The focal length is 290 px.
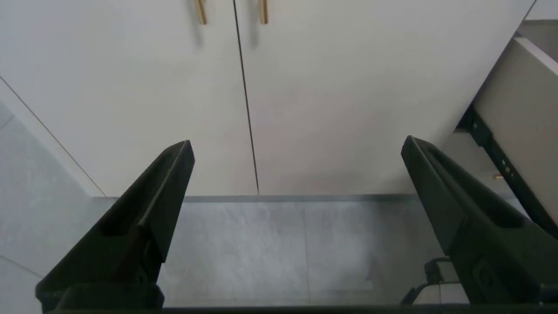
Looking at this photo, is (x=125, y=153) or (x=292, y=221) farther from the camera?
(x=292, y=221)

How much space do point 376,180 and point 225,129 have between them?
1.215 ft

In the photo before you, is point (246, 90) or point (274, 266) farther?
point (274, 266)

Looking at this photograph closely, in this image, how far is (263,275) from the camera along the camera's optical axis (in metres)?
0.684

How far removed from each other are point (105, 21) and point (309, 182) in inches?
19.32

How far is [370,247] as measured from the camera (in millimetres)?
724

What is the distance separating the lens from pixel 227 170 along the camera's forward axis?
0.634 meters

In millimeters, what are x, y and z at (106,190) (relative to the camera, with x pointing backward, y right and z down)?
(-688, -413, 76)

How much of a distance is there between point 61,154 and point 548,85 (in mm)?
856

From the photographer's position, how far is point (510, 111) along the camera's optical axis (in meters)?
0.443

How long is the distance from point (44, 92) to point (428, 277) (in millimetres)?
746

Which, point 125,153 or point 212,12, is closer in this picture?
point 212,12

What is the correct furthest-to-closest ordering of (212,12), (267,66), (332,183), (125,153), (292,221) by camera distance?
(292,221) > (332,183) > (125,153) > (267,66) > (212,12)

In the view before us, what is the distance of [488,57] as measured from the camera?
432mm

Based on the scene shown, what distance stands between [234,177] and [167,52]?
31.3 cm

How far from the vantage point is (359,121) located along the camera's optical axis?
1.736 ft

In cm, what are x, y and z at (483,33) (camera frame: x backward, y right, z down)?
(-40.3, 30.0, -18.2)

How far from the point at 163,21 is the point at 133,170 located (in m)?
0.364

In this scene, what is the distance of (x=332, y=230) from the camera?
75.6 cm

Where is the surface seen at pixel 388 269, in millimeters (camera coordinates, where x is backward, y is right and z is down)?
(-687, 275, 271)

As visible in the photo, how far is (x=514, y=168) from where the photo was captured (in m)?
0.438

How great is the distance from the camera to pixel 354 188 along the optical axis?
2.273 ft

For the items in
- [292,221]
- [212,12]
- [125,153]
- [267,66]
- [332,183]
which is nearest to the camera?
[212,12]
